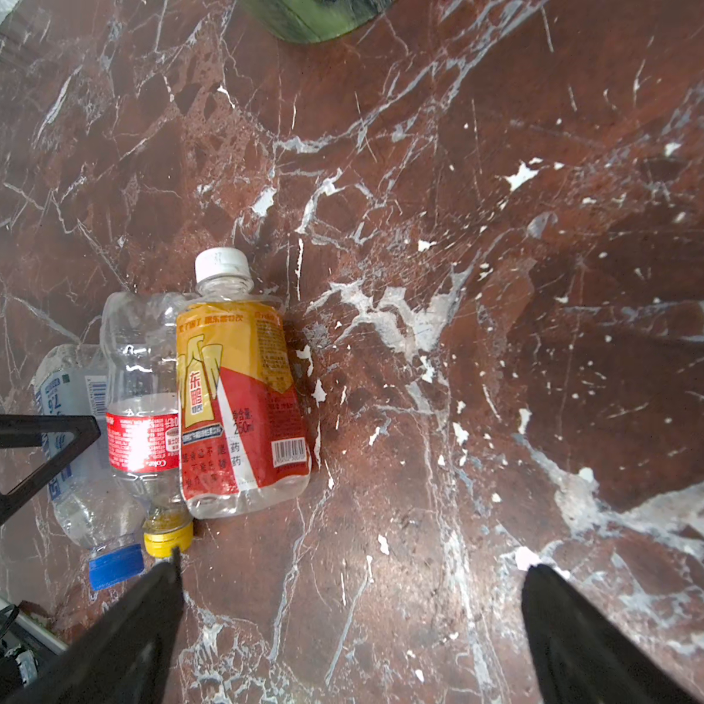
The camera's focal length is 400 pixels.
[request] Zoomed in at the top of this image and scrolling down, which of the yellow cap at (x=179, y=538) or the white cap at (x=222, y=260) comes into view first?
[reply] the white cap
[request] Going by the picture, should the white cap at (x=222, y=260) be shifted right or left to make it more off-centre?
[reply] left
